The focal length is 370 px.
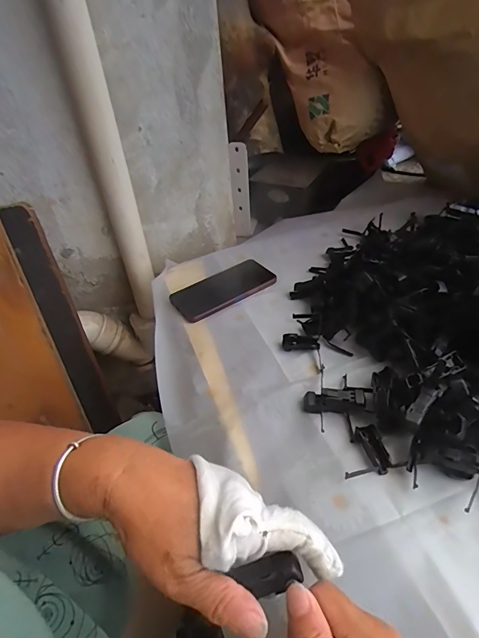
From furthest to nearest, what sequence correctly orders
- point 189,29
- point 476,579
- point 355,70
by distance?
point 355,70, point 189,29, point 476,579

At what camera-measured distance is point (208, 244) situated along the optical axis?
2.473 feet

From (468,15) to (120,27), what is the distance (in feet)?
1.504

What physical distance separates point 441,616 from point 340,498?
0.332ft

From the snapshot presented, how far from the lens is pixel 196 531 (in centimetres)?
21.4

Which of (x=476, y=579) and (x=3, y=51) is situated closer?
(x=476, y=579)

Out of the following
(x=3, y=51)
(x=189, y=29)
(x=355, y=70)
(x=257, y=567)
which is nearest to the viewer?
(x=257, y=567)

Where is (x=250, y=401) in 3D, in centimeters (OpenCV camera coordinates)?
(1.2, 9.3, 41.3)

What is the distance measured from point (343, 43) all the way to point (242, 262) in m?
0.435

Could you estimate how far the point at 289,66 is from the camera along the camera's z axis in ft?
2.266

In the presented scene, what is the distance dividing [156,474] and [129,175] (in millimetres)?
532

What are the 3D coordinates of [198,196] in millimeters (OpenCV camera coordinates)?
(-76, -230, 684)

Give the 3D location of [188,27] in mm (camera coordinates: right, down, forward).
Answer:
(-72, -414, 519)

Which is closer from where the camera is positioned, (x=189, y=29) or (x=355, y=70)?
(x=189, y=29)

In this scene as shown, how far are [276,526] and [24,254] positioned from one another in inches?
23.79

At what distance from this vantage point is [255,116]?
648mm

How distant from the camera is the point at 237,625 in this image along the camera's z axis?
19.9 centimetres

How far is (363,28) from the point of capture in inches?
23.34

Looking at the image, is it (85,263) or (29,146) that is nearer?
(29,146)

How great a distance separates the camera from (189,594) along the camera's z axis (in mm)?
206

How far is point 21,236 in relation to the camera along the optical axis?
60.5 cm

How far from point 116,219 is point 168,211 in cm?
9.5

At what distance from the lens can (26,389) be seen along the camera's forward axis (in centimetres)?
68.4
